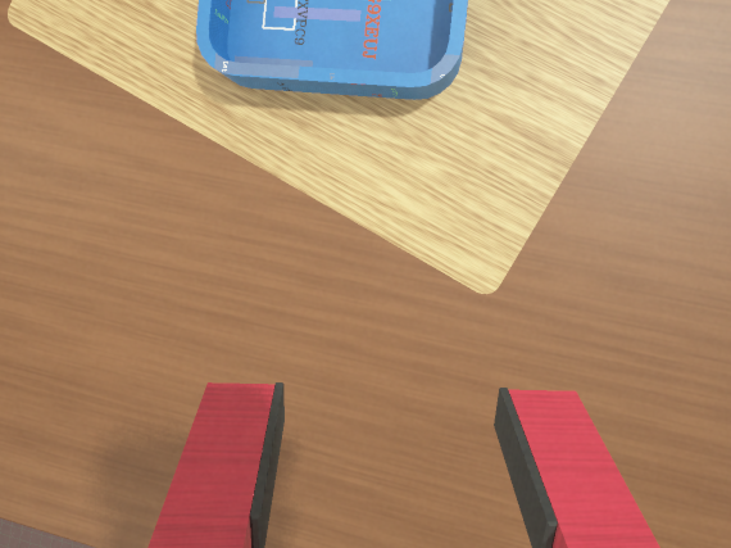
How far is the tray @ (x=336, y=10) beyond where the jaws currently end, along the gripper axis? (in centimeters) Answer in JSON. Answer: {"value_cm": 29.4}
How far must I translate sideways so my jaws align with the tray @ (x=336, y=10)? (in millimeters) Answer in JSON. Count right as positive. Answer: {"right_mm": -18}
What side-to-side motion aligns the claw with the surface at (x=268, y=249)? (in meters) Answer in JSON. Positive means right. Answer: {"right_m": -0.060}
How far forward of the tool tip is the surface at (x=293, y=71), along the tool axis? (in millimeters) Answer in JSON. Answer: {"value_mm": 253}
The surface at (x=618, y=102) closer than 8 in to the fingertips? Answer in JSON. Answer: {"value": false}
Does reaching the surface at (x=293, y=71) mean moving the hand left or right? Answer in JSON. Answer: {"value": "left"}
